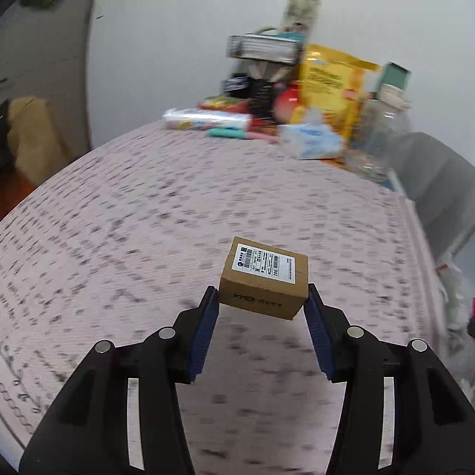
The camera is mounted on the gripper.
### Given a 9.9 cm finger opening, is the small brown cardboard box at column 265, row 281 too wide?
No.

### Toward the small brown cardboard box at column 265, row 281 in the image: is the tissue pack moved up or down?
Down.

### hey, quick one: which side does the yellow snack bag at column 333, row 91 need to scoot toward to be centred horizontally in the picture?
Left.

